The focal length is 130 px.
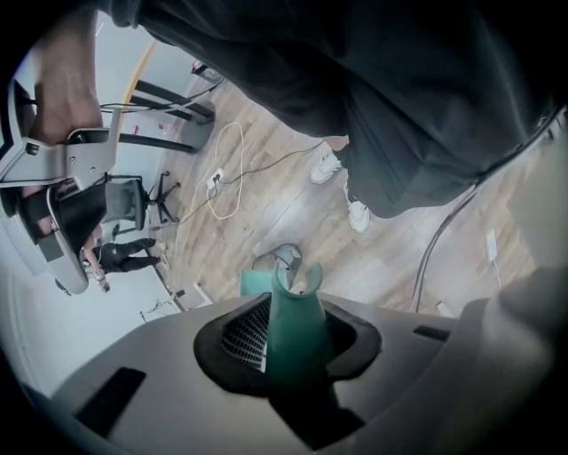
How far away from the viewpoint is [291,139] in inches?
29.64

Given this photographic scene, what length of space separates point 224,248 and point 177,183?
930 mm

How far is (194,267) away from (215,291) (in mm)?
379

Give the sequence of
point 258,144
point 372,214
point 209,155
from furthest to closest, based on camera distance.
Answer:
point 209,155, point 258,144, point 372,214

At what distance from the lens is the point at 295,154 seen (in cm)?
75.9

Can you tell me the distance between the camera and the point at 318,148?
70.8 centimetres

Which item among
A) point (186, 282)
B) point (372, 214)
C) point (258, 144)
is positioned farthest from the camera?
point (186, 282)

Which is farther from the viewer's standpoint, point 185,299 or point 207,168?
point 185,299

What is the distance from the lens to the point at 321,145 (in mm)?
697

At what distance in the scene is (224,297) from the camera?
1.260m

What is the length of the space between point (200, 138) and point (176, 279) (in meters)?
2.004

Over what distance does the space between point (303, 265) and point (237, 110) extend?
51.08 inches

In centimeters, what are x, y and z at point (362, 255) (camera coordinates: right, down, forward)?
(45.9, 16.5, 72.2)

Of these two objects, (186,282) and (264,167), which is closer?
(264,167)

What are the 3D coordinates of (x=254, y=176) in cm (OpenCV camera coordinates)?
(-21.2, -35.4, 88.2)

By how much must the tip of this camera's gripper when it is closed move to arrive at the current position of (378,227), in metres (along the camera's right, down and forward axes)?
(0.518, -0.051, 0.556)

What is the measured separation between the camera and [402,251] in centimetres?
63.0

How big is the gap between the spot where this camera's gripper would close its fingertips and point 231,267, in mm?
1155

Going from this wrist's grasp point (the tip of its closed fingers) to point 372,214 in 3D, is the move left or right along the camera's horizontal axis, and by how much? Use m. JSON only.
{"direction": "right", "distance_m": 0.475}

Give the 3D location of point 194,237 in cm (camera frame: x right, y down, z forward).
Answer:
(-94.6, 10.7, 125.5)

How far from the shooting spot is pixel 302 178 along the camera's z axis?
771mm

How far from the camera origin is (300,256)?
833 mm

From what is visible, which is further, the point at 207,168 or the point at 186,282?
the point at 186,282

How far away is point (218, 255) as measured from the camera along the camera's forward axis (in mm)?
1150

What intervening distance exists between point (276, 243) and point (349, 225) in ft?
1.567

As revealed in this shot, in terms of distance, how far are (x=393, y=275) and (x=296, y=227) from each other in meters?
0.683

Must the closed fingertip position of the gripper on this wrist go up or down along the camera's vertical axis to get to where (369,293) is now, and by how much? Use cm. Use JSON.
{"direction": "down", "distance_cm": 37.7}
